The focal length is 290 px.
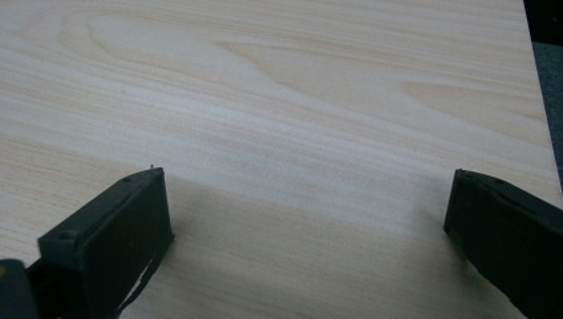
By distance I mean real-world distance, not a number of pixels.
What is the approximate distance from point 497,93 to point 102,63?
173 millimetres

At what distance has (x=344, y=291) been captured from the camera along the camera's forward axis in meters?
0.087

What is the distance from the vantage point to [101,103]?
119 millimetres

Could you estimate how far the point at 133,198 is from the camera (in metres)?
0.065

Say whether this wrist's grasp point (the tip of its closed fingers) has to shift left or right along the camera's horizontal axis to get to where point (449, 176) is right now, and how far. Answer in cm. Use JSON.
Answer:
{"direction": "right", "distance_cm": 5.2}

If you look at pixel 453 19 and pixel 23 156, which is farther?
pixel 453 19

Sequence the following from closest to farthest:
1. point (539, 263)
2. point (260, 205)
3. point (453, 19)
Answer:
point (539, 263) < point (260, 205) < point (453, 19)

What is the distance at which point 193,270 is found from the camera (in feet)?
0.295

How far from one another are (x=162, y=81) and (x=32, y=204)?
2.57 inches

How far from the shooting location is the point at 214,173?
0.344 feet

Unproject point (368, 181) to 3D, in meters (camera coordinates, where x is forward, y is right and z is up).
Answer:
(0.103, 0.031, -0.008)

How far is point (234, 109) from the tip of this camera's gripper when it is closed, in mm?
39

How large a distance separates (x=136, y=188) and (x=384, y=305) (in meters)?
0.077

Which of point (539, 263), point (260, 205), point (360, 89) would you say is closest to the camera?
point (539, 263)

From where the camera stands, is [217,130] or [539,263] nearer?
[539,263]

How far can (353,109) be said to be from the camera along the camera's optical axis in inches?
4.63

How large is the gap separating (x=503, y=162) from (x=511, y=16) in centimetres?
8.8

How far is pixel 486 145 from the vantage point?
0.360 ft

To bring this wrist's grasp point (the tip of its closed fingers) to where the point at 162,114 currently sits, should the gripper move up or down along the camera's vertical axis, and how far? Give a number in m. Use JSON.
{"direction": "up", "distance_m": 0.024}

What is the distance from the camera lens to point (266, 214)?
9.8 centimetres

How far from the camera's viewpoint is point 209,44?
0.442ft

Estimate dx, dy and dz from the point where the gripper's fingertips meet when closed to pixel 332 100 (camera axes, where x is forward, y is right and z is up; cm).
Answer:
(0.8, 1.3, 3.1)

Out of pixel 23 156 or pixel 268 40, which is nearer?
pixel 23 156

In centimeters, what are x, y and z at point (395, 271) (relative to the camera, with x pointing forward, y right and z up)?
(8.9, 3.5, -3.5)

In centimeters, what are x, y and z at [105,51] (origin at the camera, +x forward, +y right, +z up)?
(13.3, -8.2, 5.0)

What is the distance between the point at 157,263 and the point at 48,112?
8.1 centimetres
